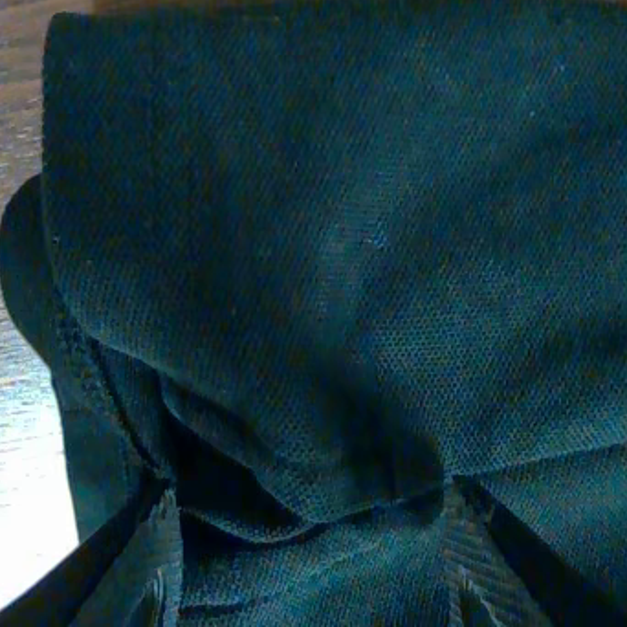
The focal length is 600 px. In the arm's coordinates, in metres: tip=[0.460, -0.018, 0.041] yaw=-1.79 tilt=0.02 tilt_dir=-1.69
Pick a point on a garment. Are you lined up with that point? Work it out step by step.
Garment: pixel (435, 239)
Spot straight below the gripper: (309, 464)
Gap right in the picture: about 0.023 m
Gap up in the picture: about 0.036 m
Picture right, in the arm's axes = (cos(yaw), sin(yaw)) = (cos(-1.79), sin(-1.79)) = (-0.217, -0.976)
Picture up, in the arm's axes = (-sin(yaw), cos(yaw)) = (0.976, -0.217)
Move = gap right * picture right + gap up * picture up = 0.023 * (-0.217, -0.976) + 0.036 * (0.976, -0.217) = (0.030, -0.030) m
New position = tip + move = (0.460, -0.018) + (0.030, -0.030) = (0.490, -0.048) m
Length of the move = sqrt(0.030^2 + (-0.030)^2) = 0.042 m
Lined up (within 0.02 m)? 0.042 >= 0.02, so no
